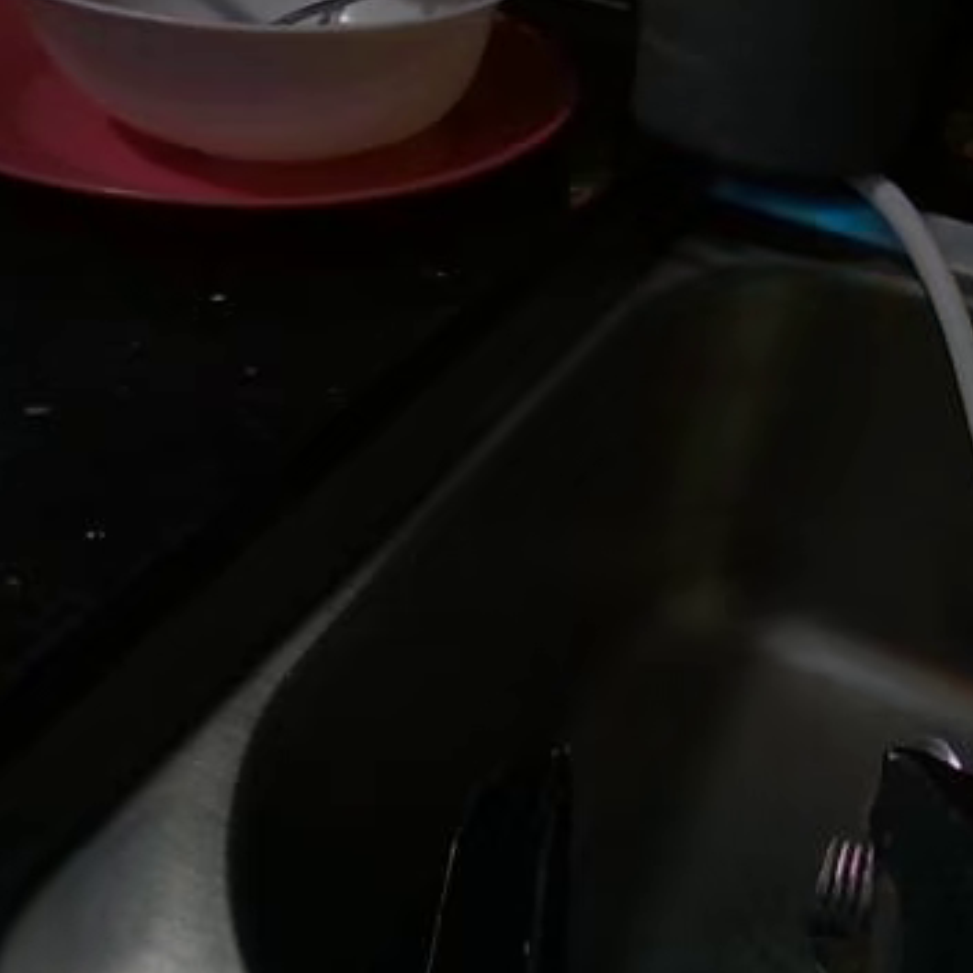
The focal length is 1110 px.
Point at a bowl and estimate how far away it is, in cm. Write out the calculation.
Pixel: (177, 50)
Endpoints: (56, 64), (478, 64)
Size in the image = 478 - 56 = 422 px
Physical size ≈ 12.1 cm
Depth = focal length * physical size / size in the image = 1110 * 12.1 / 422 = 31.8 cm
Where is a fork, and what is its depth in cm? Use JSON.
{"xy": [839, 924], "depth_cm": 44.3}
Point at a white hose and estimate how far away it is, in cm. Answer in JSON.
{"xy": [888, 199], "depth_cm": 41.1}
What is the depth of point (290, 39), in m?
0.293
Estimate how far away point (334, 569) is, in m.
0.271
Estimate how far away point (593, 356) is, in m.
0.369
